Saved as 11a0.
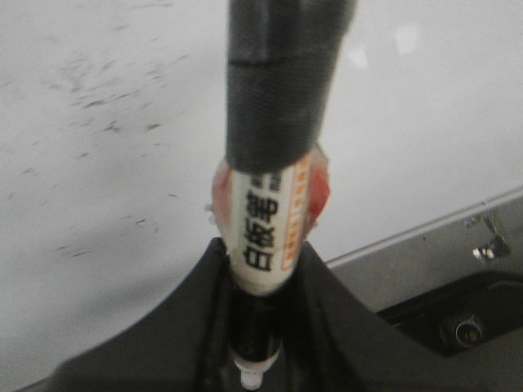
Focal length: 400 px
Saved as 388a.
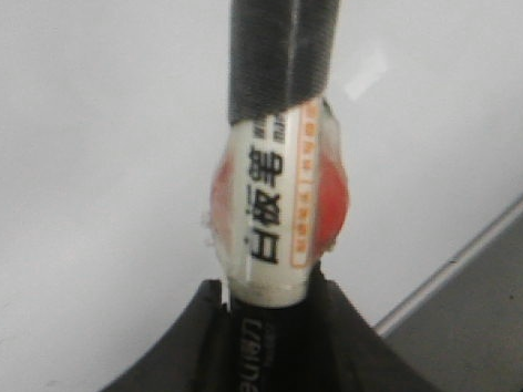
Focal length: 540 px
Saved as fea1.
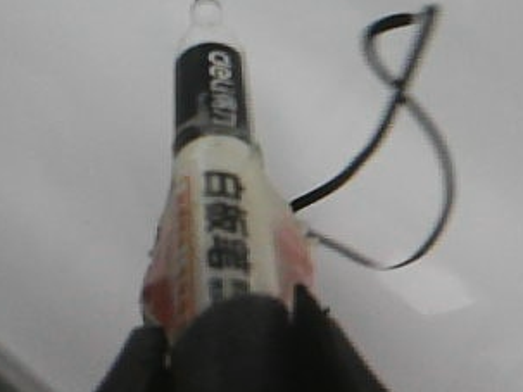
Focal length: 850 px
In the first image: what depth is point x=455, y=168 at 316 millimetres.
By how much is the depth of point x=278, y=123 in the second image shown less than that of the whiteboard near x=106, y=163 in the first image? 133 millimetres.
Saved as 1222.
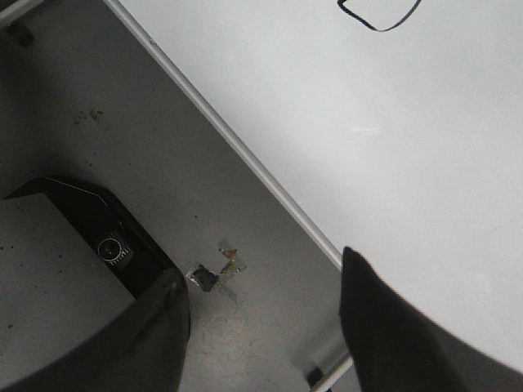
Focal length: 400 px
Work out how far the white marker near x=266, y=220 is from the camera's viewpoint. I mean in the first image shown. 89 millimetres.
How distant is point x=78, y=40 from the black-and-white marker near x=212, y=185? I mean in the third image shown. 187 millimetres.
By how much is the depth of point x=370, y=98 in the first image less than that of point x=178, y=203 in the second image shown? 44 millimetres.
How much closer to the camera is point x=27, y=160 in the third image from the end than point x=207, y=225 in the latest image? 846 millimetres.
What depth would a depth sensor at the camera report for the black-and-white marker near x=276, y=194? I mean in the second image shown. 94 millimetres.
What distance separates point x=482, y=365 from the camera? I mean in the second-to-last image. 271 millimetres.
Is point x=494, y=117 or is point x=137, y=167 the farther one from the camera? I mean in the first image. Point x=494, y=117.
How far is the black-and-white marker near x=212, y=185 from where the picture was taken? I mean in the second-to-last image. 136 millimetres.
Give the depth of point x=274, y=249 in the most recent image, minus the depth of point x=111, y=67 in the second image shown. 855 millimetres.
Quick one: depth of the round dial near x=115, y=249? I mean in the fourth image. 879 millimetres.
